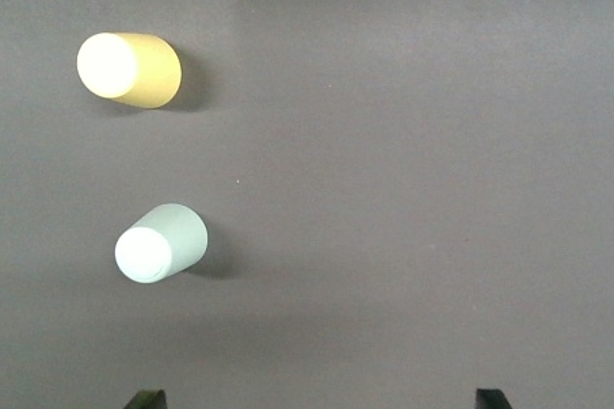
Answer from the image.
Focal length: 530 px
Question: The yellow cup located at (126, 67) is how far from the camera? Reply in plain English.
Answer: The estimated depth of the yellow cup located at (126, 67) from the camera is 46.8 cm.

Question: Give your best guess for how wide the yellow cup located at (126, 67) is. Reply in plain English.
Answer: A gripper closing on the yellow cup located at (126, 67) needs an opening of about 6.4 cm.

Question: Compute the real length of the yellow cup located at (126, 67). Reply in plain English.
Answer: Along its longest axis, the yellow cup located at (126, 67) measures 10.1 cm.

